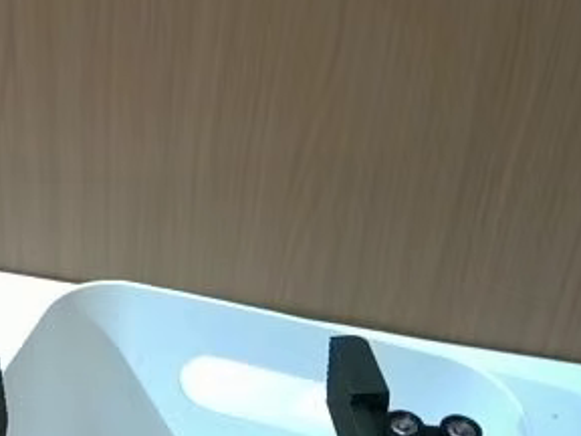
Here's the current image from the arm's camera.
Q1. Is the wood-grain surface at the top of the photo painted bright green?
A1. No, it is brown.

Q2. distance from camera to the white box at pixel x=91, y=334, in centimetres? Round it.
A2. 36 centimetres

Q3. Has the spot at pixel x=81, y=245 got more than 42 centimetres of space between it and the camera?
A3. yes

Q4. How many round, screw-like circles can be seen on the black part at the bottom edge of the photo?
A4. Two circles

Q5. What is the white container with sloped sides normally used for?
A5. It is normally used for holding or storing things.

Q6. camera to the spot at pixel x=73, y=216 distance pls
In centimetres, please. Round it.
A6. 51 centimetres

